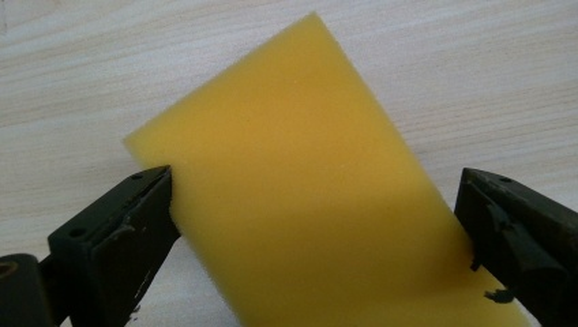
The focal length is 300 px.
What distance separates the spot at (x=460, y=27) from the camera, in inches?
Depth: 5.0 inches.

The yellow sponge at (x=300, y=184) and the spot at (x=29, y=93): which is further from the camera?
I'd go with the spot at (x=29, y=93).

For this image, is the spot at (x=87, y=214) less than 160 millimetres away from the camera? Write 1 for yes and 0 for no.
1

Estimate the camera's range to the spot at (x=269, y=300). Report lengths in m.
Approximately 0.094 metres.

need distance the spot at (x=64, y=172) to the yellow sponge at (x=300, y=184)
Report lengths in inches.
approx 4.1 inches

